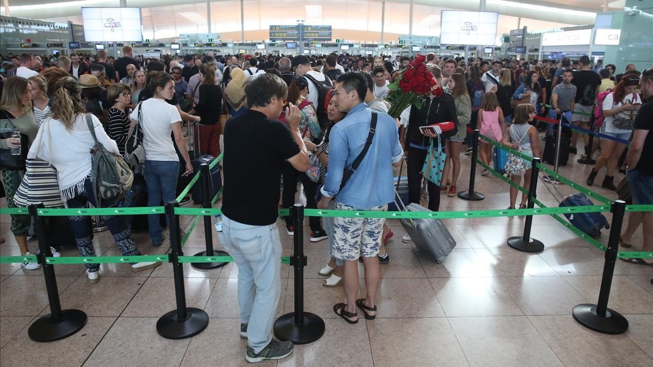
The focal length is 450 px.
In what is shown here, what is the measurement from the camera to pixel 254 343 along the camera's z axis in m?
2.92

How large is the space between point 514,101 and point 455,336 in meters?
7.54

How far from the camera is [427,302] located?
12.4 feet

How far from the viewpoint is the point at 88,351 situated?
312 centimetres

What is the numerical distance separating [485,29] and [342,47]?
13.5m

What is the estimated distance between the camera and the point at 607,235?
5.21 meters

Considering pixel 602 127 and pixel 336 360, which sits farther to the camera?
pixel 602 127

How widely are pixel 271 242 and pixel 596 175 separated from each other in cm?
674

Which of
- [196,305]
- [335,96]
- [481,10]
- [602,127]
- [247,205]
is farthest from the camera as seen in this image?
[481,10]

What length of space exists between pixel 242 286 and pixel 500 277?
2495 mm

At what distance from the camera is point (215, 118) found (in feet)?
22.9

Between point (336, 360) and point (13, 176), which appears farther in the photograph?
point (13, 176)

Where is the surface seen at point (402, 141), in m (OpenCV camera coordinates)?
(1.10, -0.60, 6.56)

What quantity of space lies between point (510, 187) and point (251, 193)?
5423 mm

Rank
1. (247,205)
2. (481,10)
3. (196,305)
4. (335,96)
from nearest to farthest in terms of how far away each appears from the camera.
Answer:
(247,205), (335,96), (196,305), (481,10)

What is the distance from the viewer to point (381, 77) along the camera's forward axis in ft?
22.9

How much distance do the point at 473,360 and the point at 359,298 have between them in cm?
107

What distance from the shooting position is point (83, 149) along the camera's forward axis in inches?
150

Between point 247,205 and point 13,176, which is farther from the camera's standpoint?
point 13,176

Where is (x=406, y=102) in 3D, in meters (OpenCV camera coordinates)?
(0.71, -0.73, 4.06)

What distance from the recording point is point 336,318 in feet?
11.6

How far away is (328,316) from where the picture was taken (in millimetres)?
3549

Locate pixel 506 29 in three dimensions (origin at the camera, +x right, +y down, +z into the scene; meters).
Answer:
(24.97, -21.28, 62.72)
